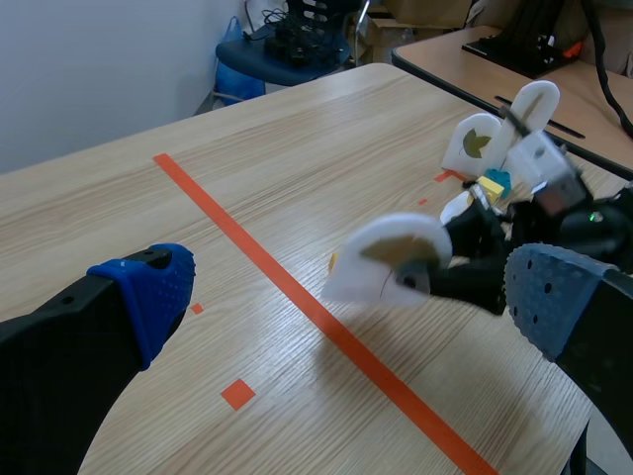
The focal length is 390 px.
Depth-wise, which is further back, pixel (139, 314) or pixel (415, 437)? Pixel (415, 437) sits farther back.
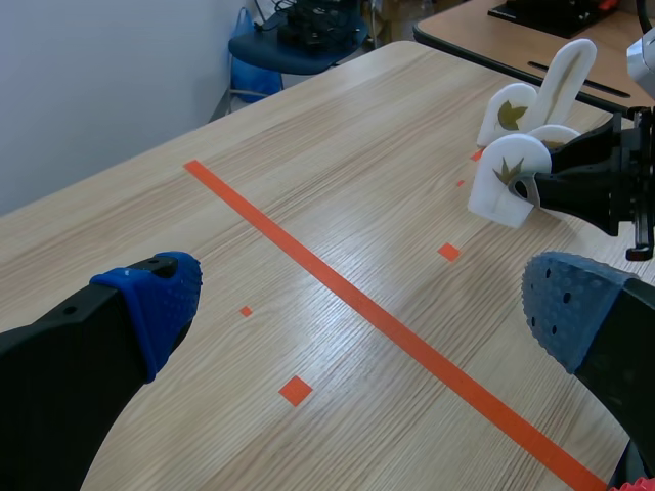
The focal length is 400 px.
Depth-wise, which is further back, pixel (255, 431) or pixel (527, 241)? Pixel (527, 241) sits farther back.
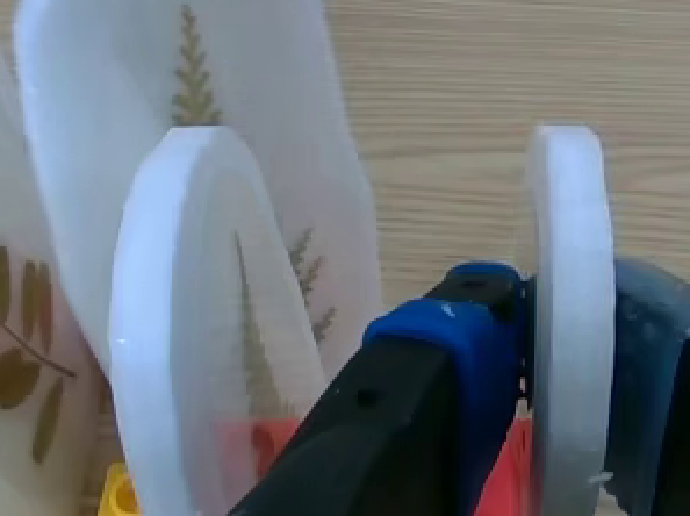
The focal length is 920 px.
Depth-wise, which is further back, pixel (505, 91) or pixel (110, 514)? Pixel (505, 91) sits farther back.
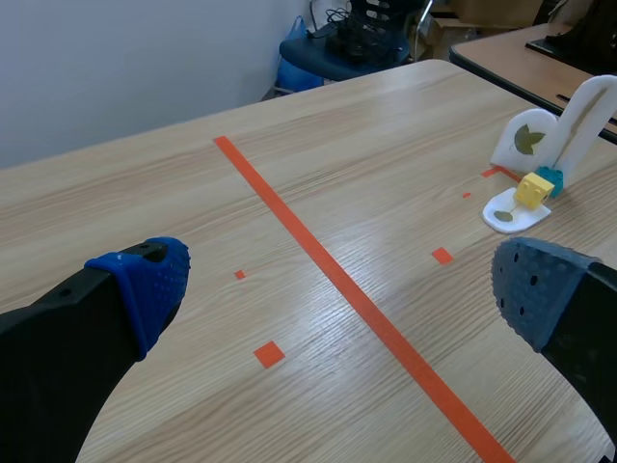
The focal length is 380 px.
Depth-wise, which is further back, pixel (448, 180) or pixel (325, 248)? Pixel (448, 180) sits farther back.
